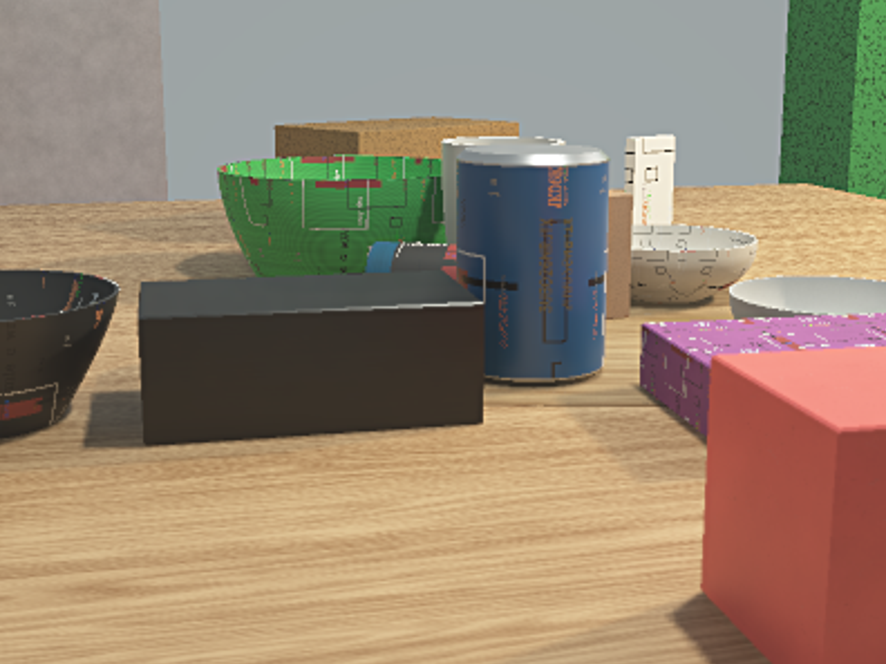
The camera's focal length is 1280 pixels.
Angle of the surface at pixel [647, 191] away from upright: 0 deg
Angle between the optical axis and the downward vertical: 77 deg
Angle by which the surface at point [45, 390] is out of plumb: 29 deg
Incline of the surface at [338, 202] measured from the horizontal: 82 deg
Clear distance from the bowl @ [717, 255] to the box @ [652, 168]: 21.5 centimeters
